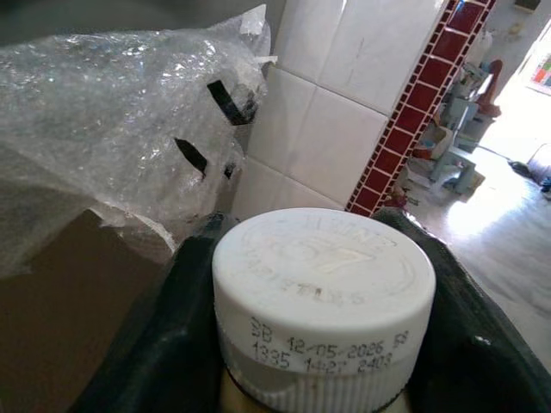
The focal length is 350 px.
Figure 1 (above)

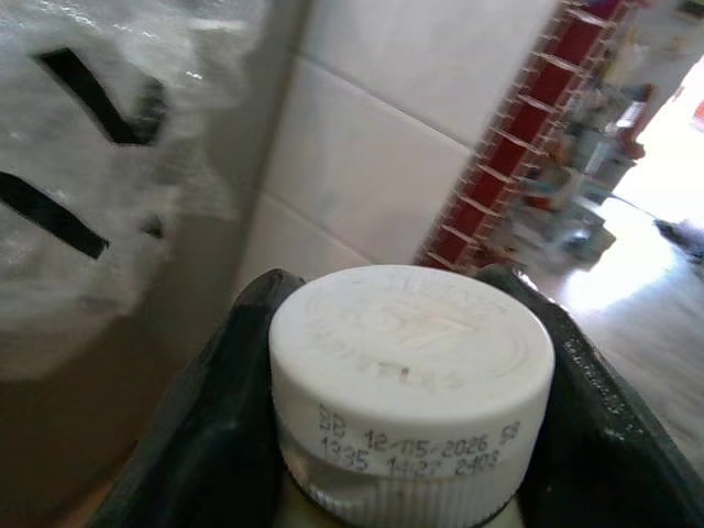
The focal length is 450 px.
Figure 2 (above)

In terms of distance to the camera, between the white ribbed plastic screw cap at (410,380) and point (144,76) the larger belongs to point (144,76).
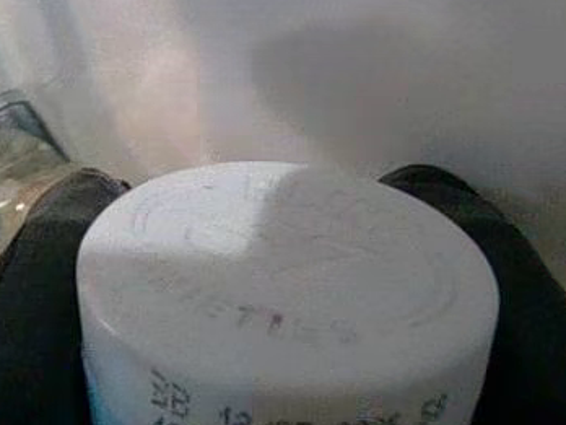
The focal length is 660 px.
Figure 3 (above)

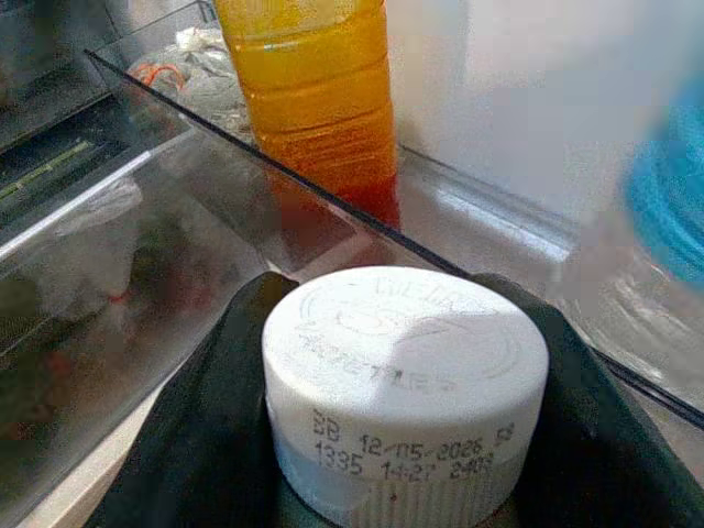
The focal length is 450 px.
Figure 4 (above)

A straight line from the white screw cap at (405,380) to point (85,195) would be 392 millimeters long.
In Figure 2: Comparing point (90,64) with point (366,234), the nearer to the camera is point (90,64).
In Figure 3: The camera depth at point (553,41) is 74 millimeters.
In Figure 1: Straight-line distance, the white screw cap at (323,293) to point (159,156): 310 millimeters.
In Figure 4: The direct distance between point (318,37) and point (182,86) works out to 126 millimeters.
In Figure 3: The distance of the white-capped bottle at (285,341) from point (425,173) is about 38 millimeters.
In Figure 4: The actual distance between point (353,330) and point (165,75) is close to 258 millimeters.
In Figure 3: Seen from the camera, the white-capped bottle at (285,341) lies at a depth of 57 millimeters.
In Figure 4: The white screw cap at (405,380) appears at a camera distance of 55 millimeters.
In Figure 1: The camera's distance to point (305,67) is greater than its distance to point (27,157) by 501 millimeters.
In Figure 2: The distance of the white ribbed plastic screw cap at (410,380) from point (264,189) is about 736 millimeters.
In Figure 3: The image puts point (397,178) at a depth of 86 millimeters.
